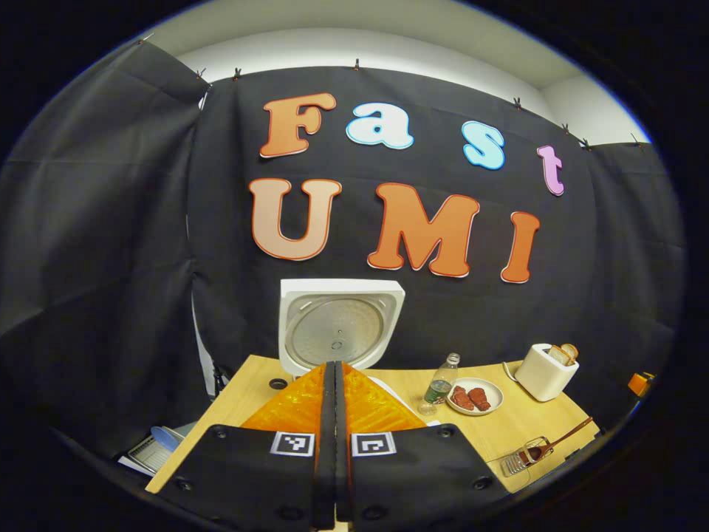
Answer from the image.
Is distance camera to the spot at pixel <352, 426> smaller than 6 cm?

no

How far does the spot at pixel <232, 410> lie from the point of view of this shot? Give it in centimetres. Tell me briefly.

The spot at pixel <232, 410> appears at a camera distance of 44.3 cm.

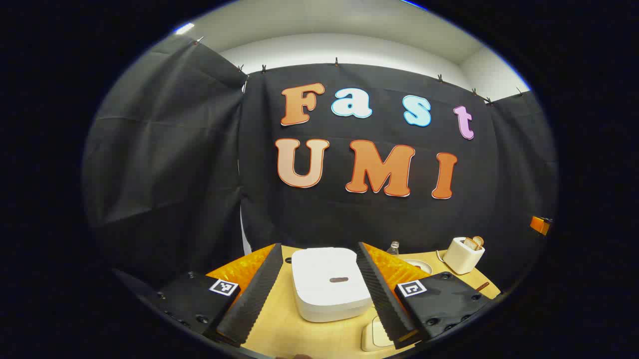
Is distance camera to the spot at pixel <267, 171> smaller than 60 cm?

no

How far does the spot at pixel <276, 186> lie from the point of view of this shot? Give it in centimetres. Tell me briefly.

The spot at pixel <276, 186> appears at a camera distance of 97.2 cm.

